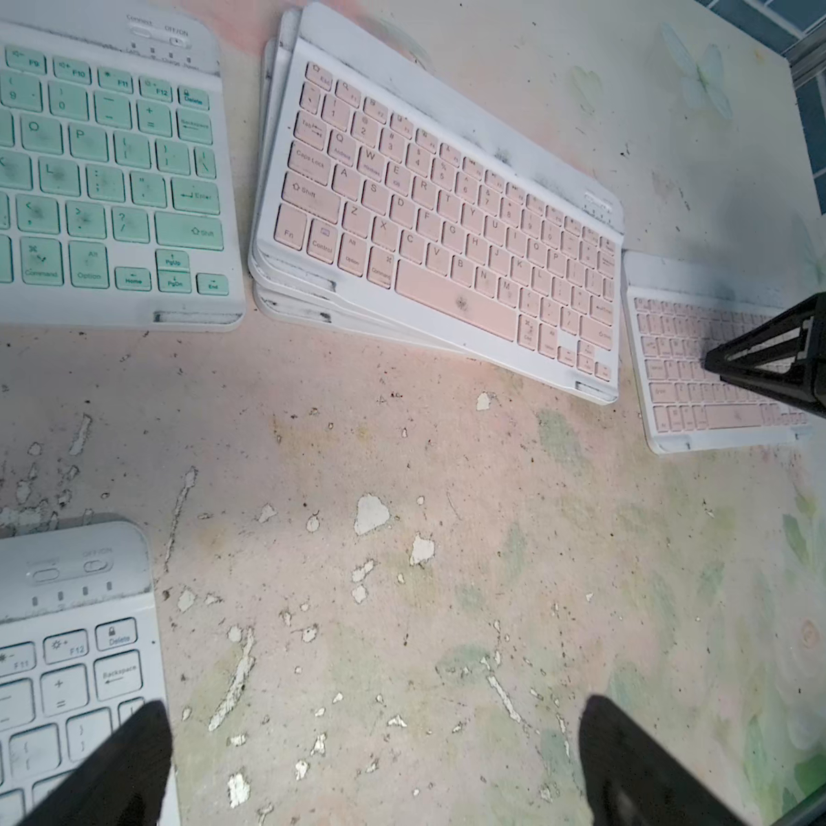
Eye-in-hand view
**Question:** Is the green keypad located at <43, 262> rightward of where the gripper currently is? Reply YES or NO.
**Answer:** NO.

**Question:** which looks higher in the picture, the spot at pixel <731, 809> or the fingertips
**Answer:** The fingertips.

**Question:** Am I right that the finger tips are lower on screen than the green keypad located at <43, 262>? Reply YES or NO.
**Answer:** YES.

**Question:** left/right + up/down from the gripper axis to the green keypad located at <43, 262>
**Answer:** 136 mm left and 60 mm up.

